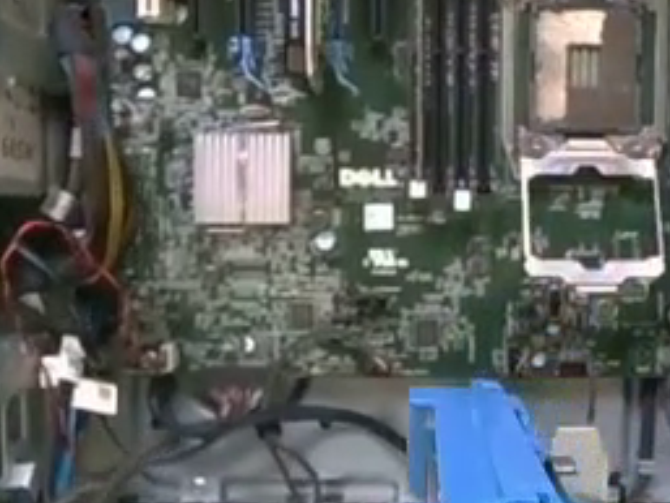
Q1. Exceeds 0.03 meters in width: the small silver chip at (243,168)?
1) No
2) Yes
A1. 2

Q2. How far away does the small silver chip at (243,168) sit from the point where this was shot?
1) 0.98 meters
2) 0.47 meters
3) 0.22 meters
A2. 2

